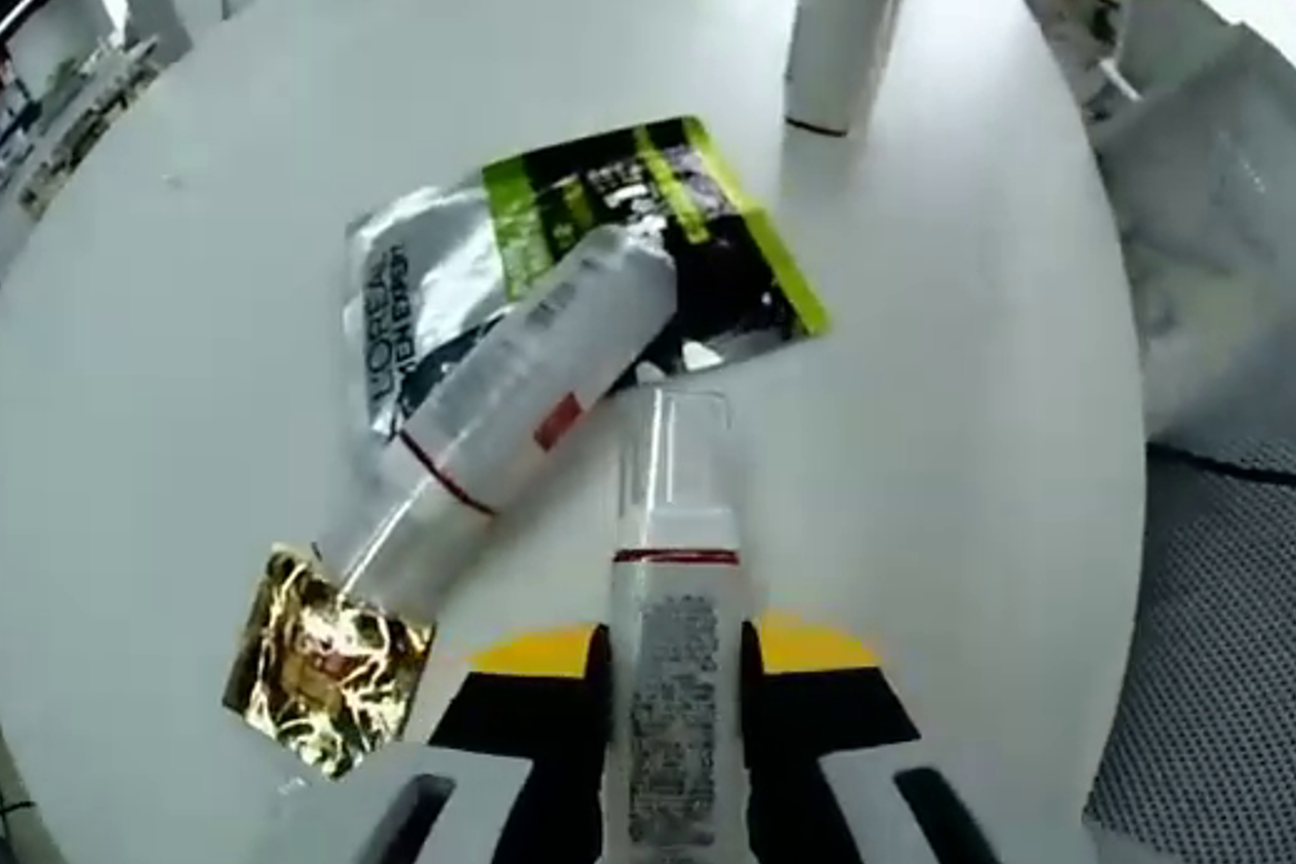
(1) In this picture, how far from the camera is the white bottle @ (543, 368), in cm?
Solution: 12.5
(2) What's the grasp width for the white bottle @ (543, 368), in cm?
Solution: 3.1
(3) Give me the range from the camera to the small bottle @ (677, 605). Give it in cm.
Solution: 10.3
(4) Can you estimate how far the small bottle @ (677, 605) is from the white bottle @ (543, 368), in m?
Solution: 0.063
